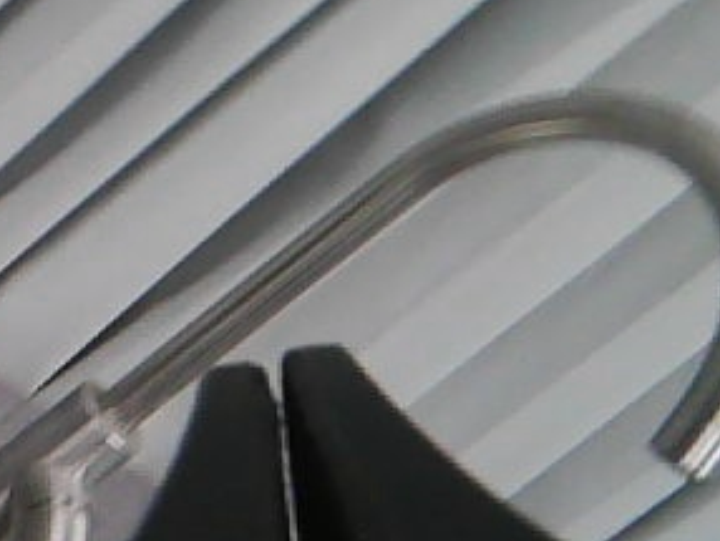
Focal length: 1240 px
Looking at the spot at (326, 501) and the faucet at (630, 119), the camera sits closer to the spot at (326, 501).
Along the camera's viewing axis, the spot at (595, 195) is 28 inches out.
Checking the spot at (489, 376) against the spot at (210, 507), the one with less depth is the spot at (210, 507).
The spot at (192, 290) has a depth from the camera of 27 inches.
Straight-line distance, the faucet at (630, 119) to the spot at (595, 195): 10 inches.
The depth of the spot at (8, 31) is 24 inches.
